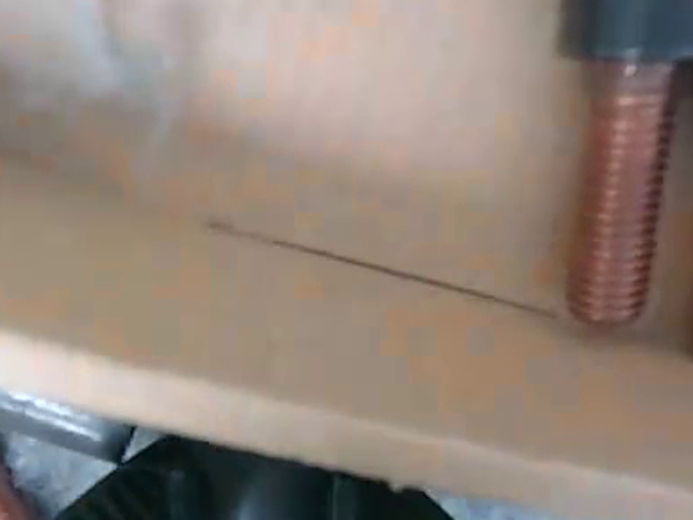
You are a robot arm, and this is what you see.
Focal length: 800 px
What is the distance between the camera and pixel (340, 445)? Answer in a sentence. I'd estimate 67 mm.
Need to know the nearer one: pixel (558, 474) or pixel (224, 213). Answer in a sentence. Pixel (558, 474) is nearer the lens.
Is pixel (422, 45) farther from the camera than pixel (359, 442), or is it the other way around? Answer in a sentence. I'd go with pixel (422, 45).
